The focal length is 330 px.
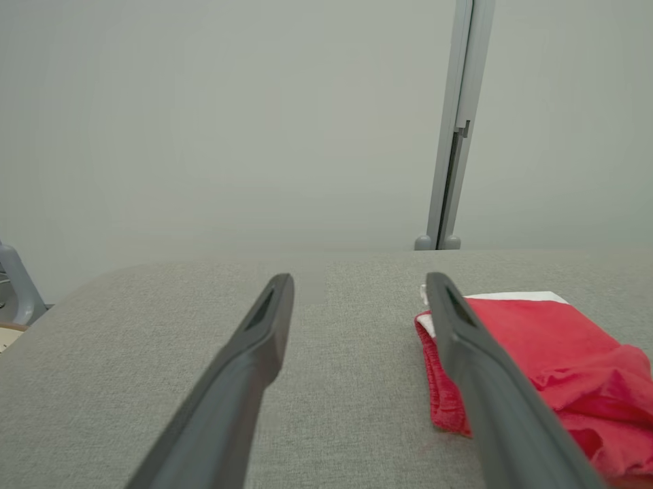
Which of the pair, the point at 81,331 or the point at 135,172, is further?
the point at 135,172

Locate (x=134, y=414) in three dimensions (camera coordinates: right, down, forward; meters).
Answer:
(-0.139, 0.124, 0.251)

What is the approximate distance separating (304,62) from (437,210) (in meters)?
0.422

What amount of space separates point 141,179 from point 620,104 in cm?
104.3

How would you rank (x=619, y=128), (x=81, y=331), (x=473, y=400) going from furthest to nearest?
1. (x=619, y=128)
2. (x=81, y=331)
3. (x=473, y=400)

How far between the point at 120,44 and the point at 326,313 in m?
0.643

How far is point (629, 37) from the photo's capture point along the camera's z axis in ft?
1.935

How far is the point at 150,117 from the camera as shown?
70.2cm

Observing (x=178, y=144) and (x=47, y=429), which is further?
(x=178, y=144)

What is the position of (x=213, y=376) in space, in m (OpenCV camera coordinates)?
(-0.022, 0.027, 0.069)

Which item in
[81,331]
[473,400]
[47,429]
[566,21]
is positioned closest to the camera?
[473,400]

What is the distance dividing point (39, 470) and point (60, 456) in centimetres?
1.3

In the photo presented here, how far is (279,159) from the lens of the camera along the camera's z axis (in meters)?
0.734

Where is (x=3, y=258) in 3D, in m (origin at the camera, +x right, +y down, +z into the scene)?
(-0.739, 0.033, 0.827)

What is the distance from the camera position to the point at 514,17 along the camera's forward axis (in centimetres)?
59.4

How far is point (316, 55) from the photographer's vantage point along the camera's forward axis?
64.2 cm

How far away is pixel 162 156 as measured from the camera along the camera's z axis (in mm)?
737

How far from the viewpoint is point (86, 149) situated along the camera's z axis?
28.86 inches

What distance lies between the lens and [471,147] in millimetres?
707

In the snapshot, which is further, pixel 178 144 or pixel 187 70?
pixel 178 144

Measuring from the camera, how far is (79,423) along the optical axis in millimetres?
249

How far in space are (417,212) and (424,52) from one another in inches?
13.02

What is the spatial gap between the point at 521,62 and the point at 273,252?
0.670 m
